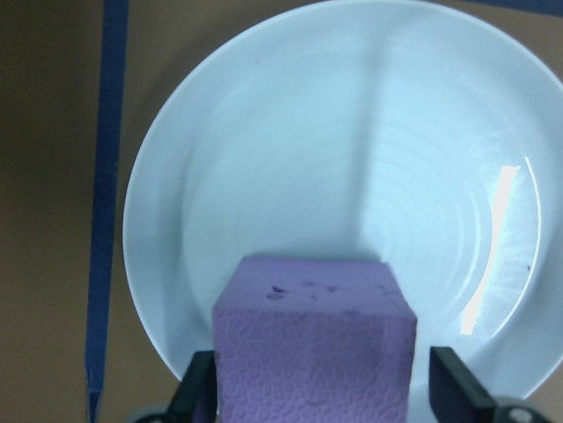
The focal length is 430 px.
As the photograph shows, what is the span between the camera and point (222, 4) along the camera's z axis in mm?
174

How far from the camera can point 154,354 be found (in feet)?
0.685

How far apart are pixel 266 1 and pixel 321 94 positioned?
43mm

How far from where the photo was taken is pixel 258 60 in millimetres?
166

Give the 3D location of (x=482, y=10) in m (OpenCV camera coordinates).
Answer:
(0.079, -0.079, 0.168)

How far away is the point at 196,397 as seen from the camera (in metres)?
0.124

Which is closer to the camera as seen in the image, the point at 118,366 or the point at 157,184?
the point at 157,184

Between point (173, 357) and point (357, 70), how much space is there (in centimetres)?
14.2

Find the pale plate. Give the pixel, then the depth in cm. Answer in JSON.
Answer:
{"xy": [361, 124], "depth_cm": 17.6}

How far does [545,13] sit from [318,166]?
10.7 cm

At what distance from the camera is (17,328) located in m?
0.212

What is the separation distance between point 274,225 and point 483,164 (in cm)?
9.1

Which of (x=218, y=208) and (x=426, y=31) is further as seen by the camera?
(x=218, y=208)

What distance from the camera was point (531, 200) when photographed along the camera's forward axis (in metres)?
0.181

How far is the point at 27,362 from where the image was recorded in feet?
0.704

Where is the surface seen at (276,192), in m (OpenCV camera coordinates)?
(-0.002, -0.008, 0.185)

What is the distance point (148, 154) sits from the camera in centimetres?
17.1

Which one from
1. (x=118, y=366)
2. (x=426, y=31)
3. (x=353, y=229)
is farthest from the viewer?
(x=118, y=366)
